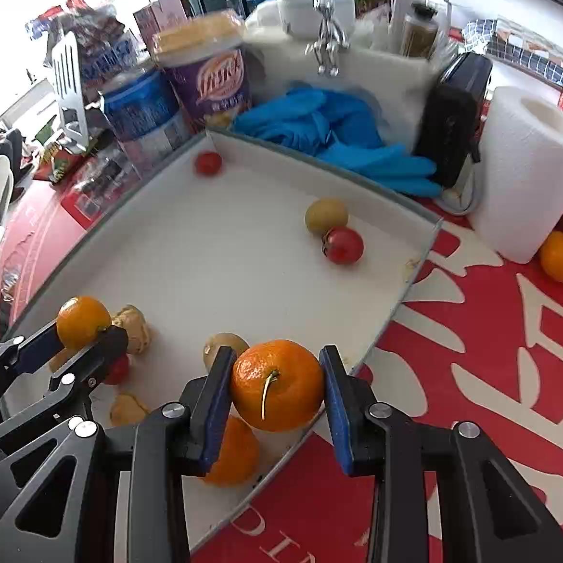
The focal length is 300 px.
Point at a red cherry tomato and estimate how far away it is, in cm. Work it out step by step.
Location: (342, 243)
Edges: (323, 245), (364, 245)
Span in the image = 364 - 323 = 41 px
Real span ≈ 2.4 cm
Distance from the camera = focal length * real span / span in the image = 300 * 2.4 / 41 = 17.6 cm
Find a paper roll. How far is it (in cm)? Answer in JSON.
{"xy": [527, 208], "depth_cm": 13.1}
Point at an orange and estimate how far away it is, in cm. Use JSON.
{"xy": [292, 399], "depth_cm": 9.2}
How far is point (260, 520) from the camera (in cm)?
11.6
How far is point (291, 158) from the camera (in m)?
0.199
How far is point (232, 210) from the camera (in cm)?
22.0
